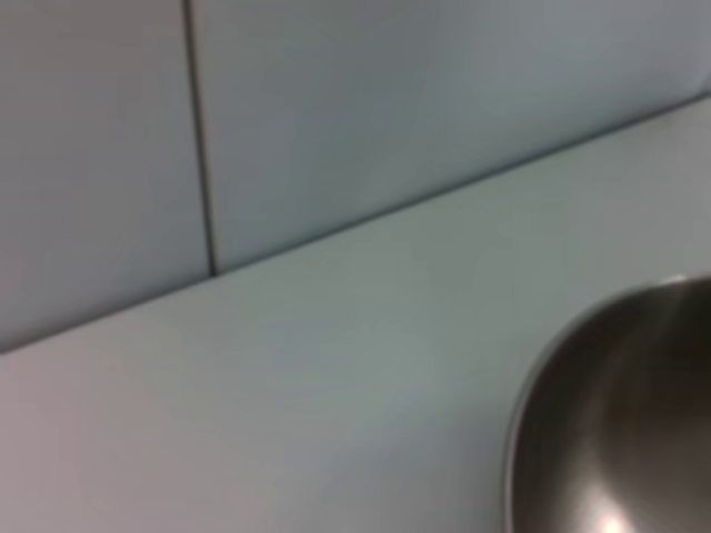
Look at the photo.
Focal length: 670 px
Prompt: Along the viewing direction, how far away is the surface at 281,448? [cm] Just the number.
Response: 32.0

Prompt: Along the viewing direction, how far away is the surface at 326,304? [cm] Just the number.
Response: 38.0

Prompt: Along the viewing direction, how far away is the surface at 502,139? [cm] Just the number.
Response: 44.4

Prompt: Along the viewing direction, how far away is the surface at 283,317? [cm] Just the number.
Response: 37.3

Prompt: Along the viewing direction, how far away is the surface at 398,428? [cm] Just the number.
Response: 32.9

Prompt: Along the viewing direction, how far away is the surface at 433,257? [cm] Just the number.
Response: 40.7

